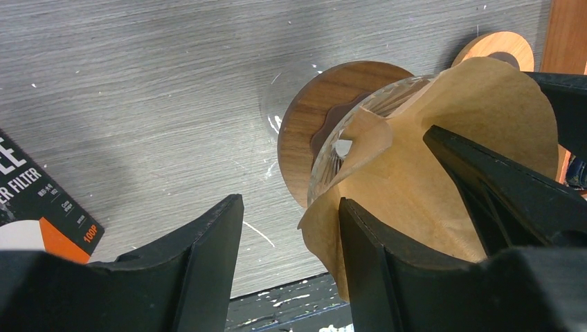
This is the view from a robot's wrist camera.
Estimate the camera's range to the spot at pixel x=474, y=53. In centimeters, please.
30.0 cm.
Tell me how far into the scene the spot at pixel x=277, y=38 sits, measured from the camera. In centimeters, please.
27.6 cm.
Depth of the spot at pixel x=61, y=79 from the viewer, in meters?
0.251 m.
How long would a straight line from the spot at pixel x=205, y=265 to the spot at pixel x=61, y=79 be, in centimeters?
25.9 cm.
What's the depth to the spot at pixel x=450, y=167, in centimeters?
13.1 cm.
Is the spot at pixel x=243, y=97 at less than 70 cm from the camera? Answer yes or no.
Yes.
